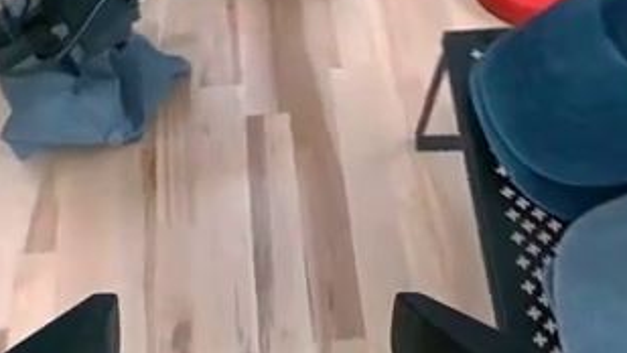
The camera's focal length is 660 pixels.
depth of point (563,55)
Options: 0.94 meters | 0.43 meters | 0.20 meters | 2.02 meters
0.43 meters

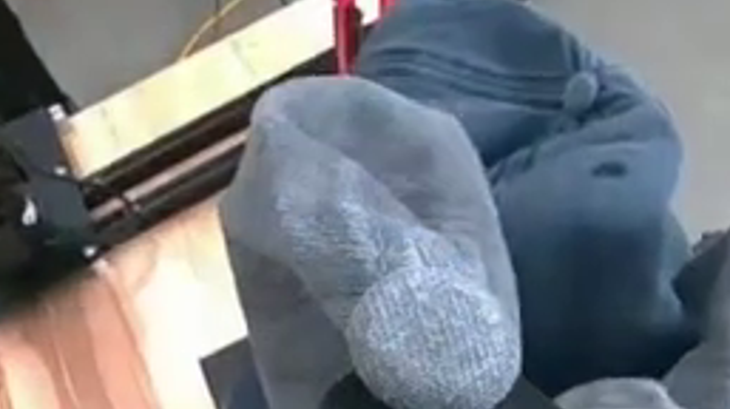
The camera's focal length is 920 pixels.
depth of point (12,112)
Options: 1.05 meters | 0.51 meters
1.05 meters

